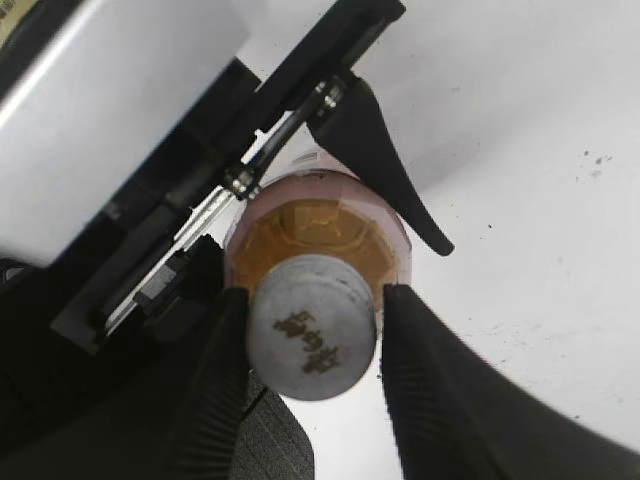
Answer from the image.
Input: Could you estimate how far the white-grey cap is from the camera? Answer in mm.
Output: 104 millimetres
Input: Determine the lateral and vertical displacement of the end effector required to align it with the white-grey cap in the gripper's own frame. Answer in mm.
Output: Left by 1 millimetre, up by 12 millimetres
